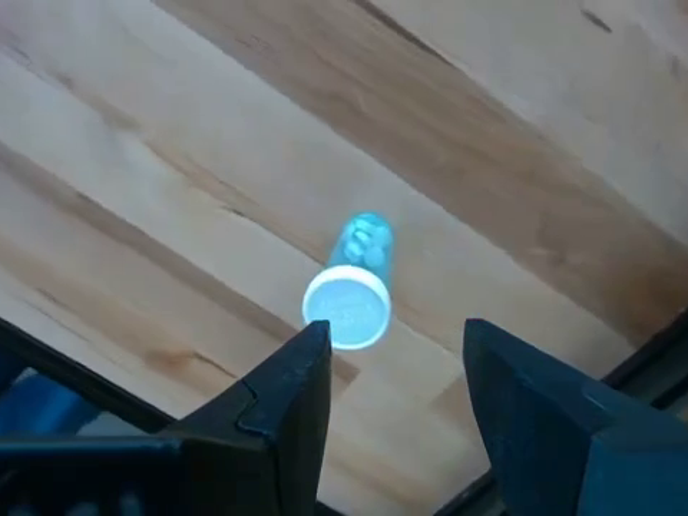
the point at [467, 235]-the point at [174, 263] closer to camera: The point at [467, 235]
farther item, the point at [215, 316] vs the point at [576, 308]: The point at [215, 316]
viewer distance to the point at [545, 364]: 8 cm
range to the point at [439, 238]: 19 cm
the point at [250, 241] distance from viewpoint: 20 cm
